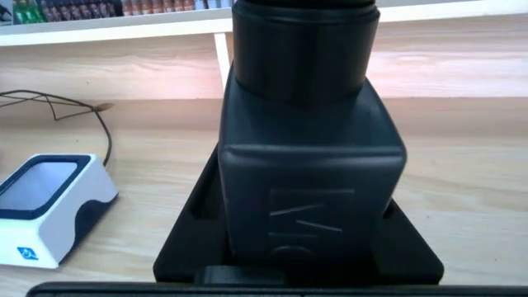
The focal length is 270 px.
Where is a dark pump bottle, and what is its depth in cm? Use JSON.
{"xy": [312, 156], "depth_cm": 5.3}
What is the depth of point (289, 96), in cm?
6.1
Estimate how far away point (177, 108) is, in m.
0.560
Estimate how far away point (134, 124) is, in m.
0.534
